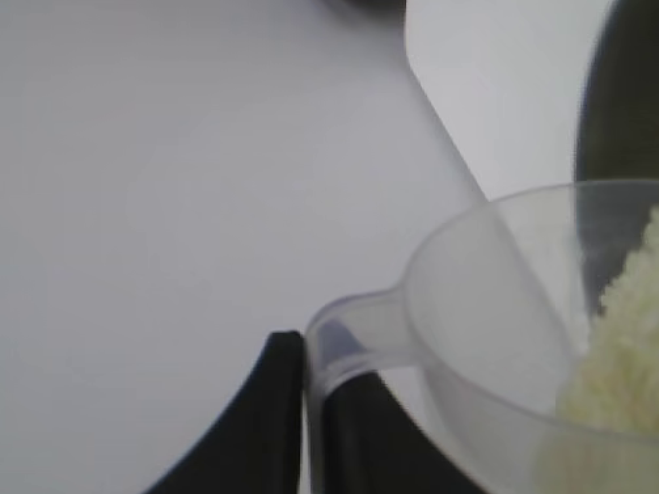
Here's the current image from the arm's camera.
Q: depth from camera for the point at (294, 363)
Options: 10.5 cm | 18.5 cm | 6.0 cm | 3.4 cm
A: 10.5 cm
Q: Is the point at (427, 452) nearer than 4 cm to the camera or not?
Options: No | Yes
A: No
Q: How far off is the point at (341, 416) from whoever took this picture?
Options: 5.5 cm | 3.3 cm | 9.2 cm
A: 9.2 cm
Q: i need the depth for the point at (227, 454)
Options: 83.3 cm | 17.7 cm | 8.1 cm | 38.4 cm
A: 8.1 cm
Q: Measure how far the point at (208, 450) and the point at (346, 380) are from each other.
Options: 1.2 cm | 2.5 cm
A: 2.5 cm
